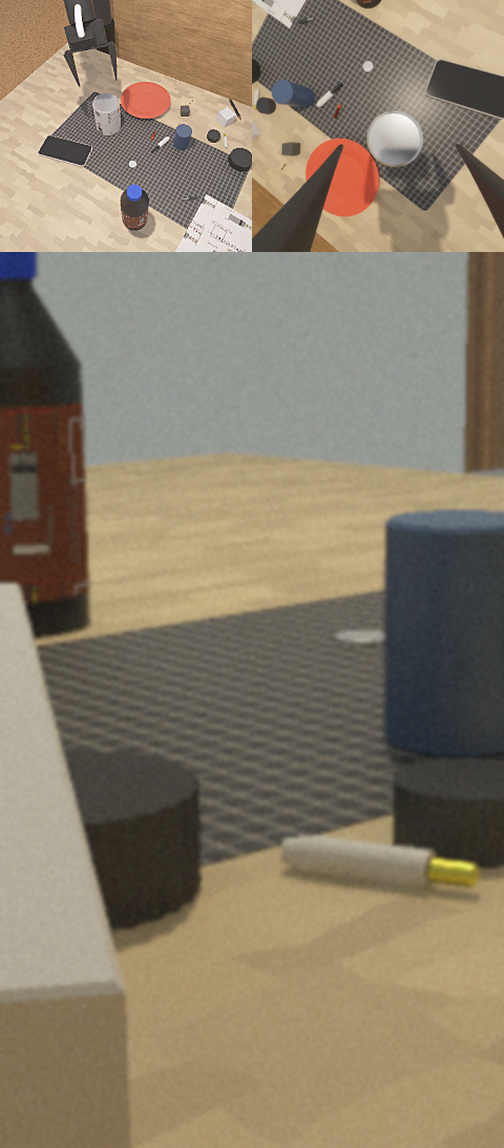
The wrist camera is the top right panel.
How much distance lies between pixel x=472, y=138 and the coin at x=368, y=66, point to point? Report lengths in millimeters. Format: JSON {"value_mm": 242}
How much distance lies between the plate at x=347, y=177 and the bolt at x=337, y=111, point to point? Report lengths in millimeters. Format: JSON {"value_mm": 141}
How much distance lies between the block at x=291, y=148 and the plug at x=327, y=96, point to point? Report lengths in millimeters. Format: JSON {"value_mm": 135}
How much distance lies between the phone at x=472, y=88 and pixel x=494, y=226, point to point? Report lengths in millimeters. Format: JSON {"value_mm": 248}
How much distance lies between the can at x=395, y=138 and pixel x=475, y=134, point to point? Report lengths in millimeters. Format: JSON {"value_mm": 174}
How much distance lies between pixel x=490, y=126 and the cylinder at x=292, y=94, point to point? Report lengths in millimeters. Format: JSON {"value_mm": 355}
